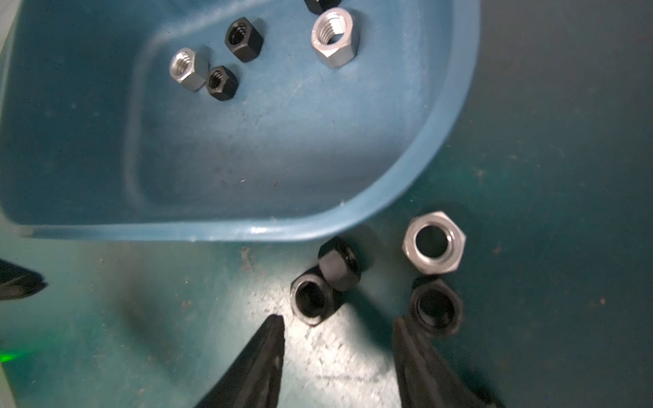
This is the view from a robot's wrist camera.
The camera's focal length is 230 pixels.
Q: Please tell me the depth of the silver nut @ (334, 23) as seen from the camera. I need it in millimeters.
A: Roughly 133 millimeters from the viewpoint.
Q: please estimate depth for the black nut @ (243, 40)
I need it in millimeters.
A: 151 millimeters or so.
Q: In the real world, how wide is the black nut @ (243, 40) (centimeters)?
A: Just about 2.7 centimeters.
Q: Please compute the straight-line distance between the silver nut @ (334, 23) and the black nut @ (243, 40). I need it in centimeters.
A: That's roughly 6.2 centimeters.
